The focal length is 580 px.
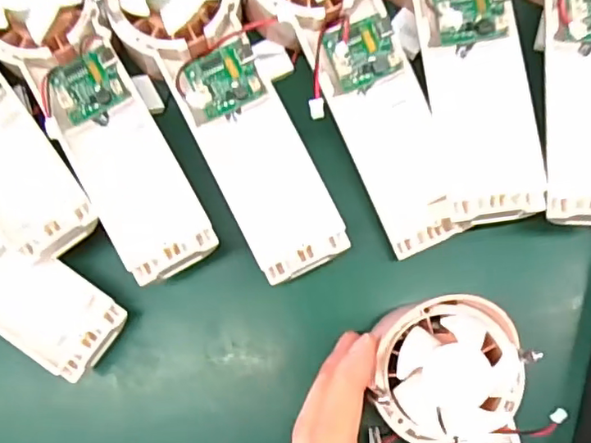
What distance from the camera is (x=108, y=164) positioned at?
276 millimetres

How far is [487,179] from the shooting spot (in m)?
0.26

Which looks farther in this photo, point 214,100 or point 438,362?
point 214,100

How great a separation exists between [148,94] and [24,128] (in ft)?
0.21

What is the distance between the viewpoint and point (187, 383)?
0.28 m

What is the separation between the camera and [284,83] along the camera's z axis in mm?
275

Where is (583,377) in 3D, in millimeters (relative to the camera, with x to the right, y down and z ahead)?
(135, 74, 272)

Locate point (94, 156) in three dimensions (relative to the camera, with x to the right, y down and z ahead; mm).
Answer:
(-95, -30, 273)

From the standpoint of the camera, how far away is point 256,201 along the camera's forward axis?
0.27 meters

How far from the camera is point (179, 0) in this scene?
26.7cm

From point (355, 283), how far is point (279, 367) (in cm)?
5.6

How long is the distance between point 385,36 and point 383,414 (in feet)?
0.56

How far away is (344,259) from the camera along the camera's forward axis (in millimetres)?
284

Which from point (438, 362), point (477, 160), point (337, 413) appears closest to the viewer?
point (337, 413)

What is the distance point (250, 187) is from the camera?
0.888ft

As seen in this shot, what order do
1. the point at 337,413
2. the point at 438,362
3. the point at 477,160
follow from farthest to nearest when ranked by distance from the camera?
the point at 477,160
the point at 438,362
the point at 337,413

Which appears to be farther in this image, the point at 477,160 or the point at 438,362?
the point at 477,160

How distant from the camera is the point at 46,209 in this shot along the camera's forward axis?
0.851 ft

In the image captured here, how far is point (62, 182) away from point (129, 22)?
0.267ft

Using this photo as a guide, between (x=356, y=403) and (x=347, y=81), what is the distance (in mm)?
146

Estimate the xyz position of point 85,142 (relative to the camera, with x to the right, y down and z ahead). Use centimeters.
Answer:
(-9.9, -3.6, 27.3)

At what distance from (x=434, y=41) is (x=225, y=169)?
110 millimetres
